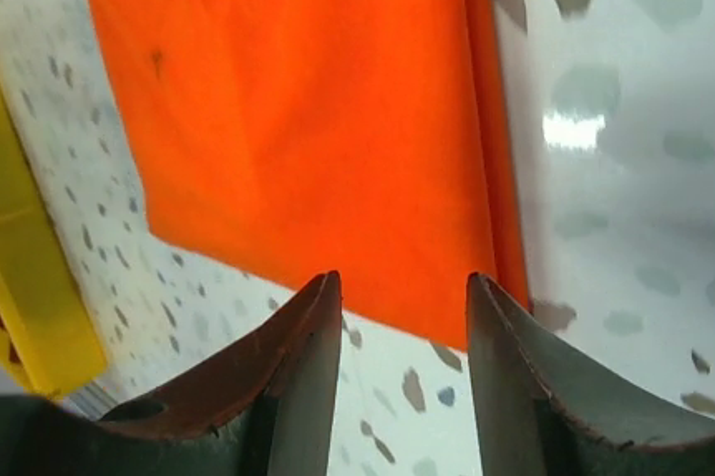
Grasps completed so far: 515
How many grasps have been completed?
515 grasps

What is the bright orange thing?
It is a piece of folded fabric, possibly a garment.

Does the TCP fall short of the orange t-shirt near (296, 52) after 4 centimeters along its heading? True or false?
True

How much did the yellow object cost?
Can't tell from the photo.

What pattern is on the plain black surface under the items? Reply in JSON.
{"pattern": "speckles", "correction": "the surface is not plain black; it is whitish with gray and brown speckles"}

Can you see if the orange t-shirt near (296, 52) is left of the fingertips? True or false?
True

